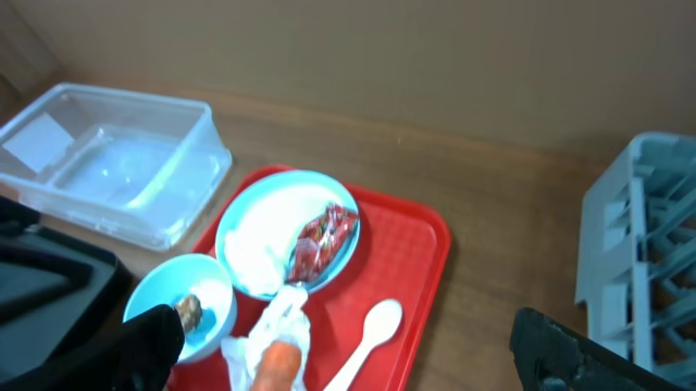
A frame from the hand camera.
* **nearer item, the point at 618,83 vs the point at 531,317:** point at 531,317
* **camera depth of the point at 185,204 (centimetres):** 48.3
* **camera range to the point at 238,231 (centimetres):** 46.6
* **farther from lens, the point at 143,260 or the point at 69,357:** point at 143,260
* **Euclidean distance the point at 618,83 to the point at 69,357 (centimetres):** 50.2
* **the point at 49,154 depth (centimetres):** 57.8
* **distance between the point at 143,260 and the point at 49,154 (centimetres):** 28.8
